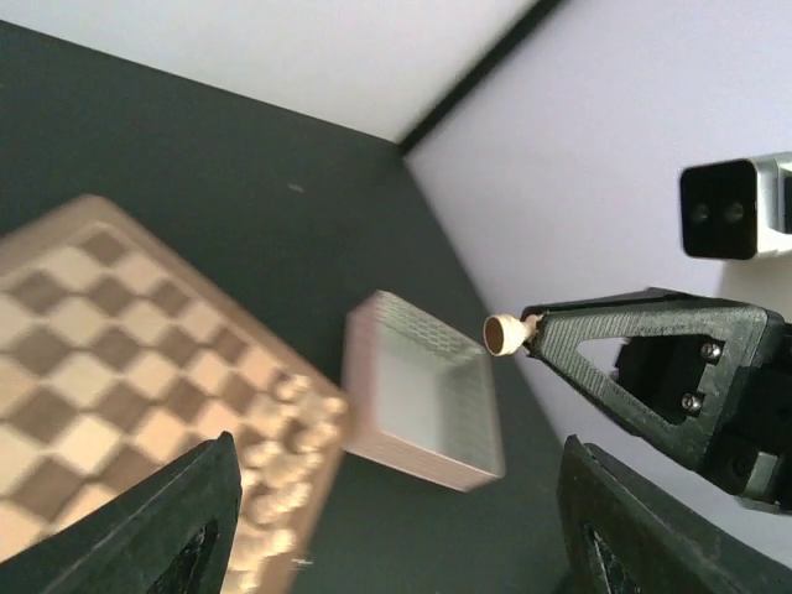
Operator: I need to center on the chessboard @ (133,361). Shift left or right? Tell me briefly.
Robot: To center on the chessboard @ (133,361), the arm must translate left.
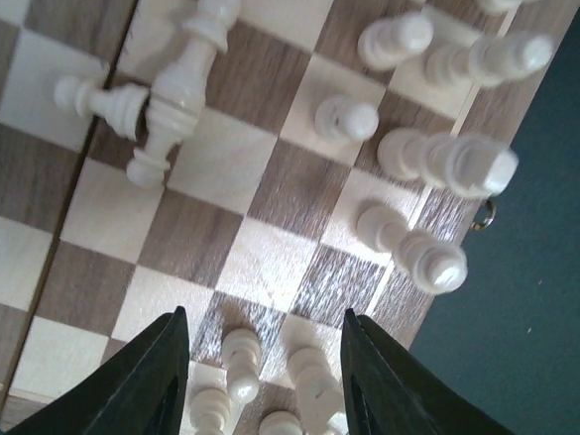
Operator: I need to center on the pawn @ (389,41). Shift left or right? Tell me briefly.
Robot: To center on the pawn @ (389,41), the arm must translate right.
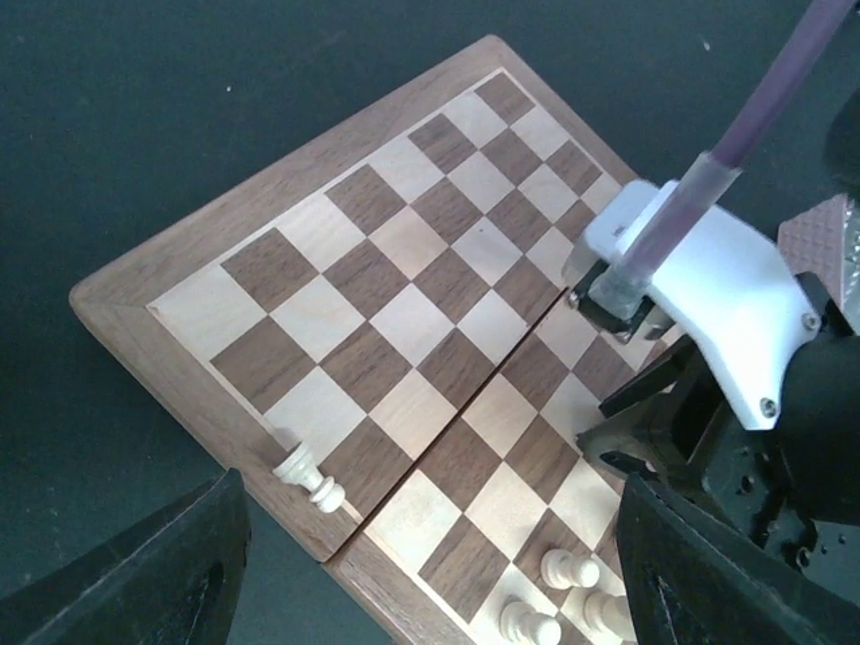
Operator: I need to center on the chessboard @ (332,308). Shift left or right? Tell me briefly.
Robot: To center on the chessboard @ (332,308), the arm must translate left.
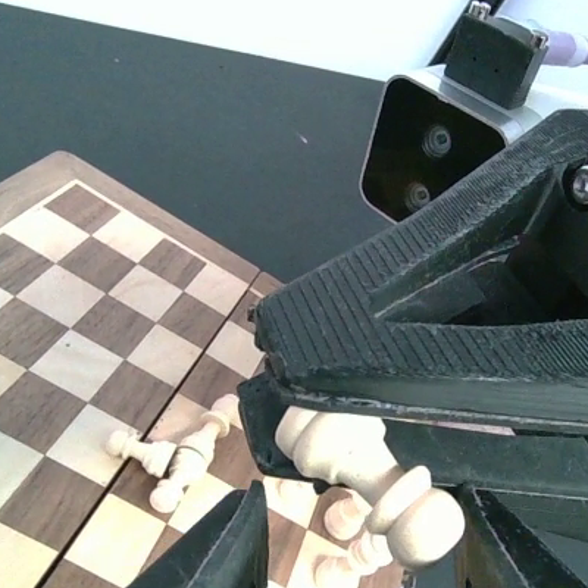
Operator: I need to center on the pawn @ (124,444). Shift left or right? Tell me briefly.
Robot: To center on the pawn @ (124,444), the arm must translate left.
